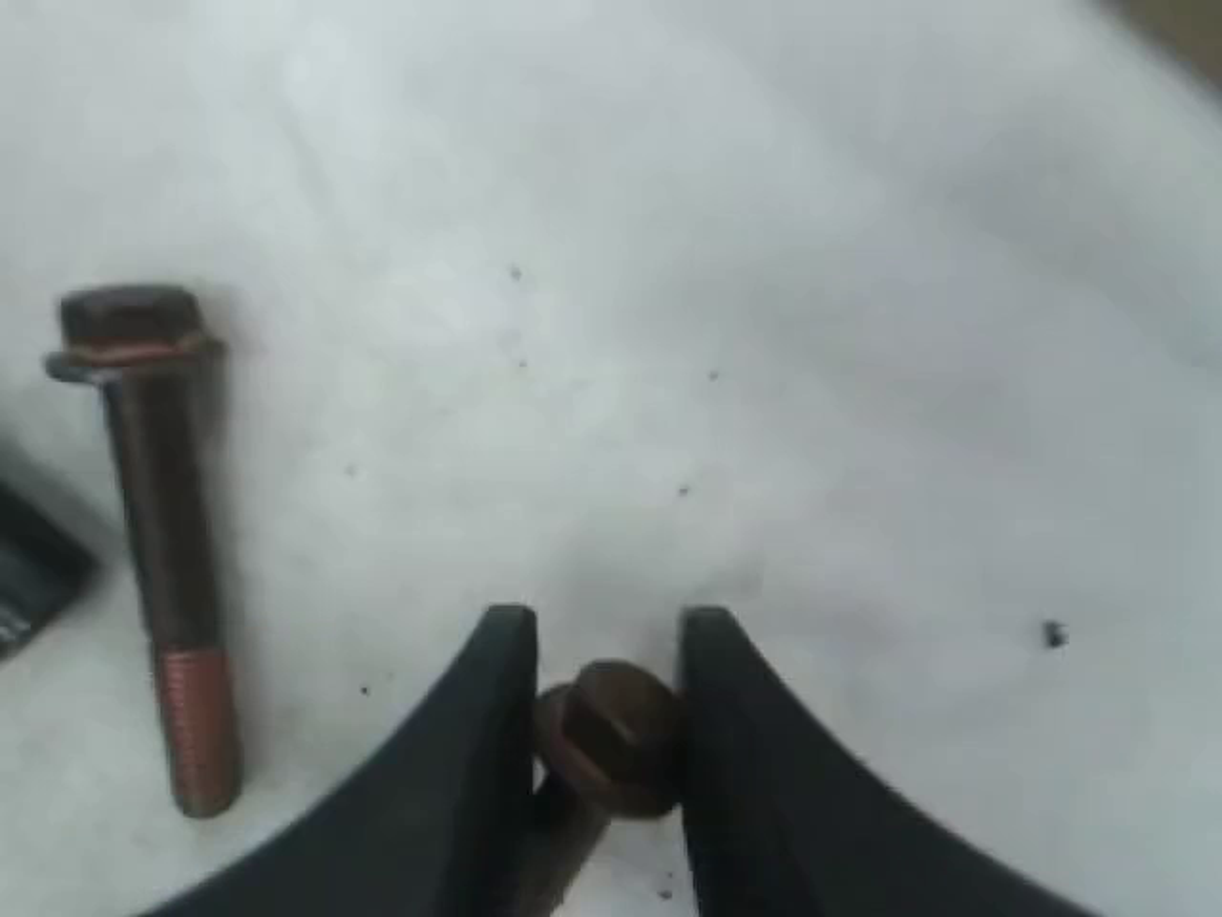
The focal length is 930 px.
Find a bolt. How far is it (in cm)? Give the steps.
Pixel: (608, 730)
Endpoints: (540, 785), (677, 800)
Size in the image = √((677 − 540)² + (800 − 785)²) = 138 px
True size ≈ 1.6 cm
Distance from the camera = focal length × true size ÷ size in the image = 930 × 1.6 ÷ 138 = 10.8 cm
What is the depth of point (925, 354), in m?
0.139
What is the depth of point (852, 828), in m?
0.071
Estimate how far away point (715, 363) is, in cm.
13.7
